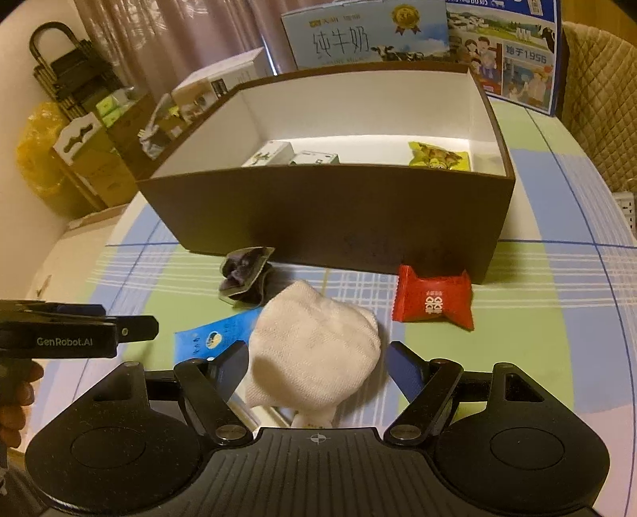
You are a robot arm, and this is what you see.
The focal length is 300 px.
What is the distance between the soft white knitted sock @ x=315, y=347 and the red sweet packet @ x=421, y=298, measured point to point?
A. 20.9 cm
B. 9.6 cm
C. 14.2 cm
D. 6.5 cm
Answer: B
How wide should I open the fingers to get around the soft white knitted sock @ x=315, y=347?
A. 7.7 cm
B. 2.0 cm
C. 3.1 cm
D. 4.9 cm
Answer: A
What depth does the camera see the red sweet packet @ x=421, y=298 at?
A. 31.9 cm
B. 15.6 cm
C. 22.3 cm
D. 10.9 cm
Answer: C
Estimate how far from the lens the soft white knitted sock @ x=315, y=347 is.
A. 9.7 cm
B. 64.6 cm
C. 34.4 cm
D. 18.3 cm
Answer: D
